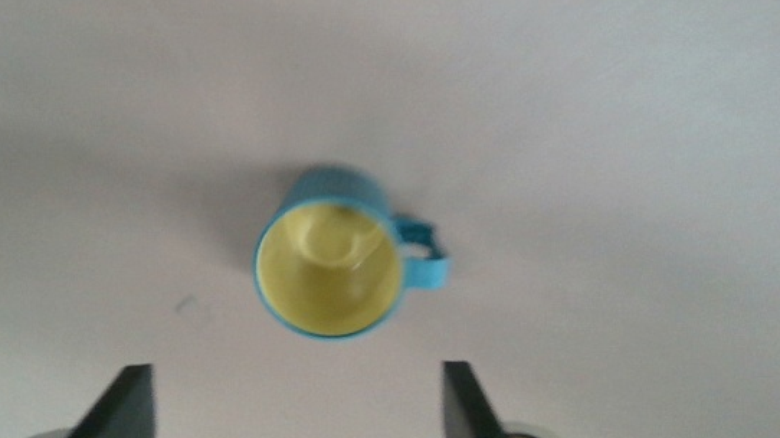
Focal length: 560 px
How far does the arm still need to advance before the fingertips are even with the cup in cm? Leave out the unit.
22.0
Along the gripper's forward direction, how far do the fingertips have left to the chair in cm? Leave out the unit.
can't see any chair
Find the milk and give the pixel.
not visible
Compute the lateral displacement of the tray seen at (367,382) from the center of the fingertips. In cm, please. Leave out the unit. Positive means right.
no tray in view
